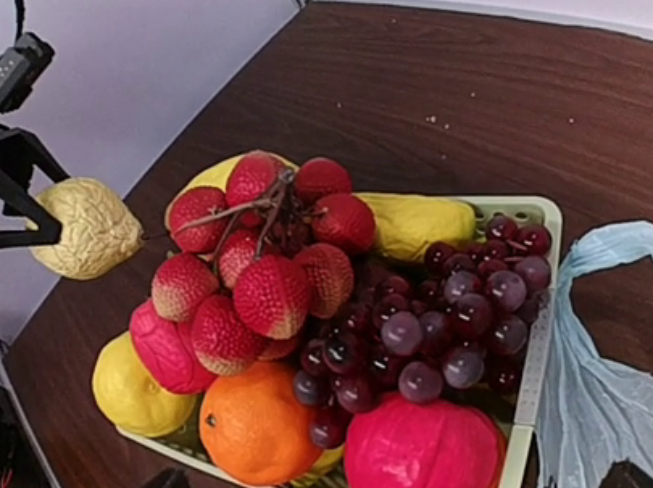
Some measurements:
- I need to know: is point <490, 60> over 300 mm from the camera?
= yes
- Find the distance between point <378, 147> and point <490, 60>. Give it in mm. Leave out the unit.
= 155
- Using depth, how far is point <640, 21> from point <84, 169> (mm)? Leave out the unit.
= 723
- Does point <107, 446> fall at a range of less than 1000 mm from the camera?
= yes
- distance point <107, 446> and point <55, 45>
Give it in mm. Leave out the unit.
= 494
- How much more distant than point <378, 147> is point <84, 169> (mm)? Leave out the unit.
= 180
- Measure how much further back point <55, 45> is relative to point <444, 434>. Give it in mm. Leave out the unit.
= 394
